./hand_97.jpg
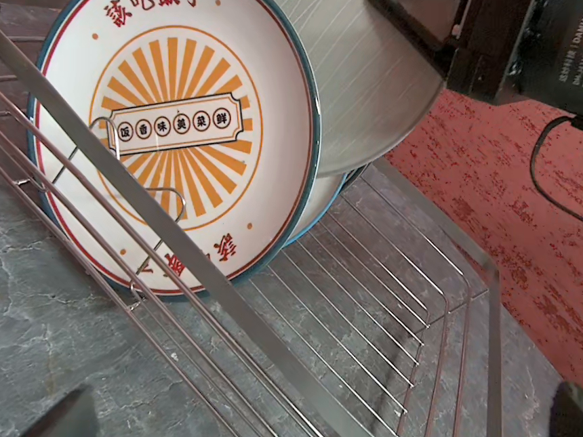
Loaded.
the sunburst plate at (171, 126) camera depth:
302mm.
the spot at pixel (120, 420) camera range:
284mm.
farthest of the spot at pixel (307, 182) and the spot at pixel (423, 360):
The spot at pixel (423, 360).
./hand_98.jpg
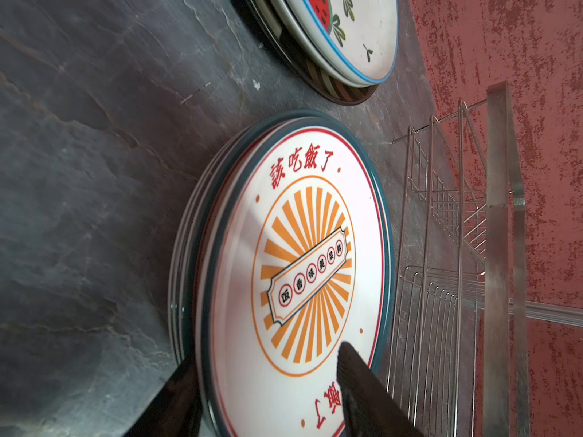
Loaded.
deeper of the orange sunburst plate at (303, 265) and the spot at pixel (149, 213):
The orange sunburst plate at (303, 265).
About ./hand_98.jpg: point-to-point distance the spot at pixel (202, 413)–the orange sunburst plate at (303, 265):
90mm.
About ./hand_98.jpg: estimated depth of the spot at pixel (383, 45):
241mm.
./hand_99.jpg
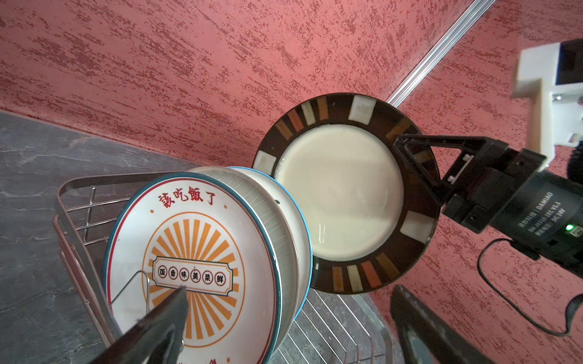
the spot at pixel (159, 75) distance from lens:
382mm.
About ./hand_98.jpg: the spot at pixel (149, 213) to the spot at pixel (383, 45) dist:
250mm.
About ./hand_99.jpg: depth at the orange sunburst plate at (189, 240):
211mm.
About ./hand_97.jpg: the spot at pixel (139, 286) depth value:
285mm.
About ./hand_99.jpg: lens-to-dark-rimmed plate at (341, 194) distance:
267mm.
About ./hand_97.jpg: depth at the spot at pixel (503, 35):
190mm.
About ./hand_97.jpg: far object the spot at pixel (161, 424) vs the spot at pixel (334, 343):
The spot at pixel (334, 343).
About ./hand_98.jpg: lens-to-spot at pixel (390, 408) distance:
66mm.
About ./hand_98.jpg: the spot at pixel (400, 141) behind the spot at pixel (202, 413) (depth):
278mm.
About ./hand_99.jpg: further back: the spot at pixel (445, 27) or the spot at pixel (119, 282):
The spot at pixel (445, 27).
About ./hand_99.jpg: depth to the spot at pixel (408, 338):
83mm.
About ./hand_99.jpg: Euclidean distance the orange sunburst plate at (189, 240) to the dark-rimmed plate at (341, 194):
184mm.
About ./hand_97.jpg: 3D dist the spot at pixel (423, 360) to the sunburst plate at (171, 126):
346mm.
